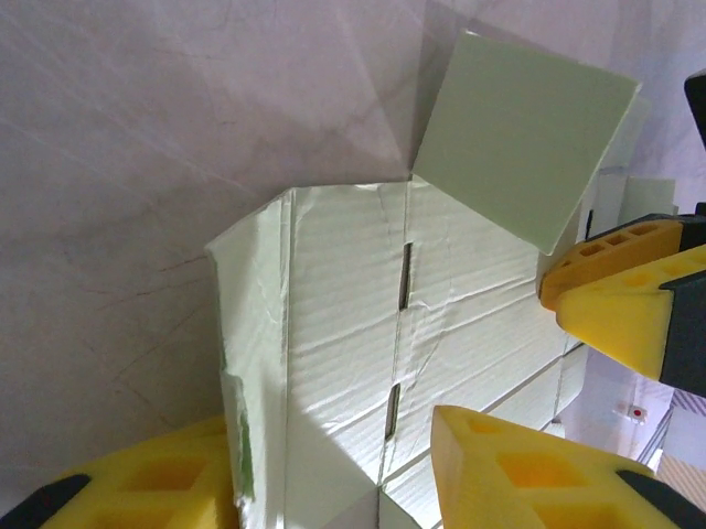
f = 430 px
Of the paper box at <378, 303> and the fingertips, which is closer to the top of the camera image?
the paper box at <378, 303>
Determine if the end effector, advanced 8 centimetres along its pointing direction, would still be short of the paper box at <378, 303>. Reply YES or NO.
NO
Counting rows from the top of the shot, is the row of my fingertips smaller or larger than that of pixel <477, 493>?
smaller
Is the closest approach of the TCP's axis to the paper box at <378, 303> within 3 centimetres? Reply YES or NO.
YES
